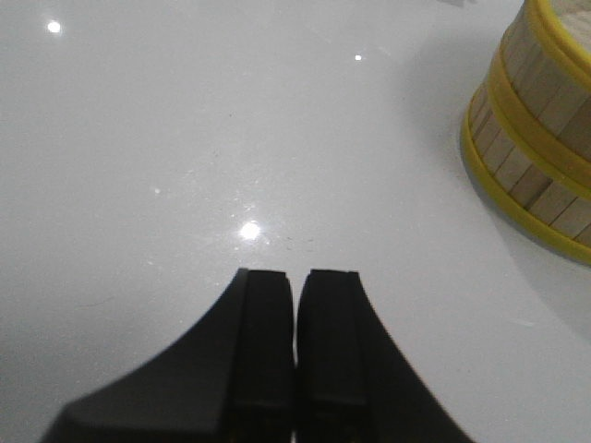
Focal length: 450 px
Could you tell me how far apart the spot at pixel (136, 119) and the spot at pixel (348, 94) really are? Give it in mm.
It comes to 187 millimetres.
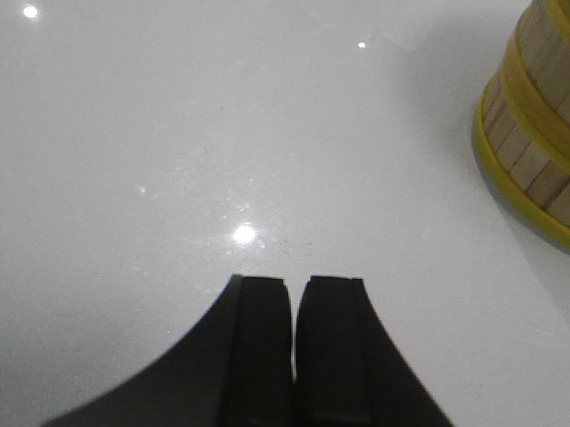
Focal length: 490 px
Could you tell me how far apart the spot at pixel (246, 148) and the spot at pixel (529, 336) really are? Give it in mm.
It comes to 223 millimetres.
